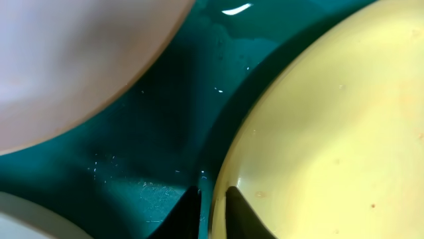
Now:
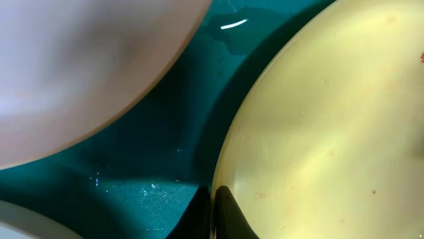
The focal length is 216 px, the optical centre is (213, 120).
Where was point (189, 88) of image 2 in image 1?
[188, 76]
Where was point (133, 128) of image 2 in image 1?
[131, 117]
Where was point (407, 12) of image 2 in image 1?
out of view
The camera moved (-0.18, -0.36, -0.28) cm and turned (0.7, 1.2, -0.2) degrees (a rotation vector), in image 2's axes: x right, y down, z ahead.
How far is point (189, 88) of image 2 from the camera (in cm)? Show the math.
Match in image 1: (188, 76)
Lens distortion: small
Without the rotation = (188, 76) rotated by (-0.7, -1.2, 0.2) degrees = (184, 79)
Disparity in y = 79 - 88 = -9 px, too small to triangulate
Estimated depth ~ 8.8 cm
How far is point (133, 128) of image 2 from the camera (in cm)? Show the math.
Match in image 1: (131, 117)
Lens distortion: small
Without the rotation = (131, 117) rotated by (-0.7, -1.2, 0.2) degrees = (126, 119)
Disparity in y = 119 - 128 = -9 px, too small to triangulate
Estimated depth ~ 8.9 cm
